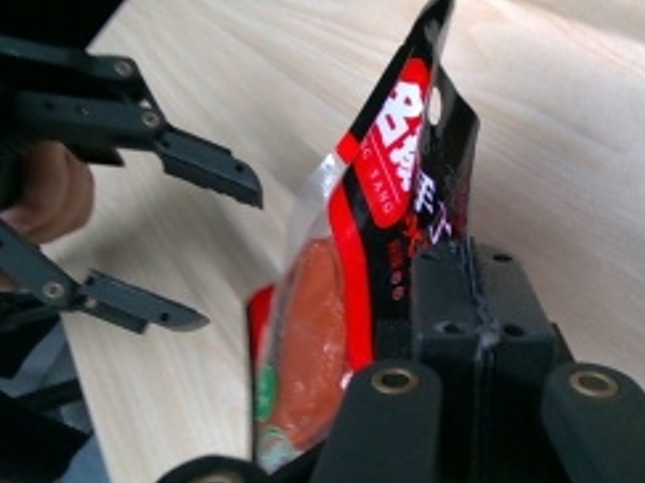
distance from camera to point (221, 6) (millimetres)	394
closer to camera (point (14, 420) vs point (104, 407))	point (104, 407)
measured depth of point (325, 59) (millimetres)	294
